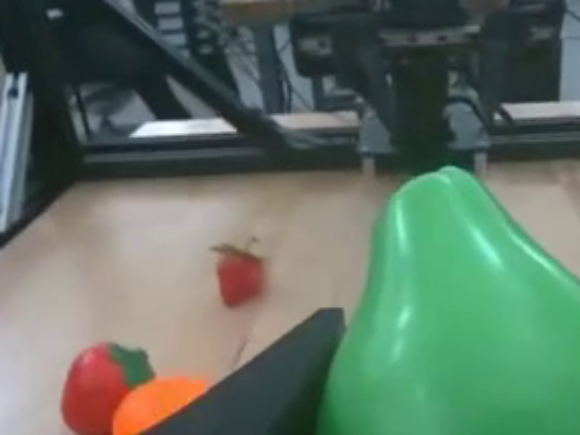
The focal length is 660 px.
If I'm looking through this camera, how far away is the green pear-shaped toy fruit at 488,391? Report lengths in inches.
2.8
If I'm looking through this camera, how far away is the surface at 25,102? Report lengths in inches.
26.3
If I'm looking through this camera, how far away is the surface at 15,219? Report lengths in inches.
24.9
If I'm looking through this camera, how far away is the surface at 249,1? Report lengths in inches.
72.5
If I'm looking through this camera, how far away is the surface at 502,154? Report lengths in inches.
24.5
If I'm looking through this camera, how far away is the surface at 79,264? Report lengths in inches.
21.5
